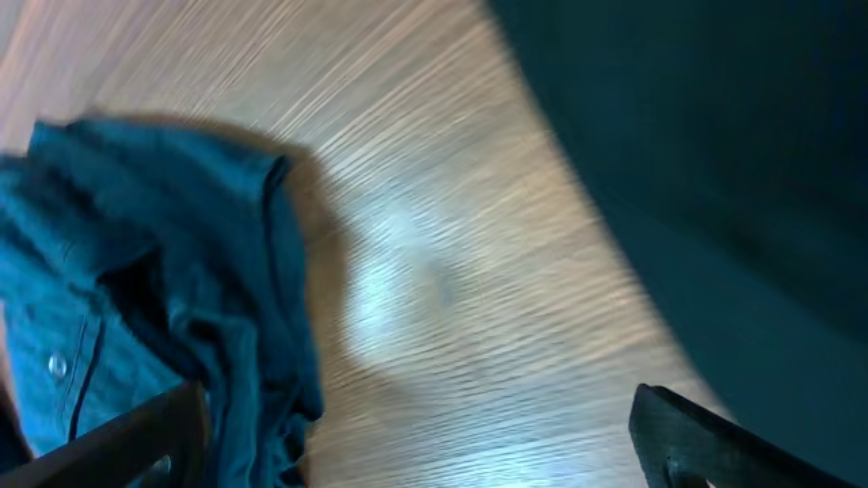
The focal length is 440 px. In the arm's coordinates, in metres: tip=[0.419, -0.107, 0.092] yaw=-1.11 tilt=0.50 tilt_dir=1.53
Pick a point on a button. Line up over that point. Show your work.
Button: pixel (56, 361)
Going straight down, the gripper lands at: (535, 283)
Error right in the image ≈ -0.258 m
Error up in the image ≈ -0.066 m
Image right, in the arm's axes = (cos(yaw), sin(yaw)) = (cos(-1.11), sin(-1.11)) = (0.445, -0.896)
Image up, in the arm's axes = (-sin(yaw), cos(yaw)) = (0.896, 0.445)
Move = error right × image right + error up × image up = -0.258 × (0.445, -0.896) + (-0.066) × (0.896, 0.445) = (-0.174, 0.202) m
Target = tip + move = (0.419, -0.107) + (-0.174, 0.202) = (0.245, 0.095) m
Length of the move = √((-0.174)² + 0.202²) = 0.267 m
Lined up to begin with (within 0.02 m)? 0.267 ≥ 0.02, so no
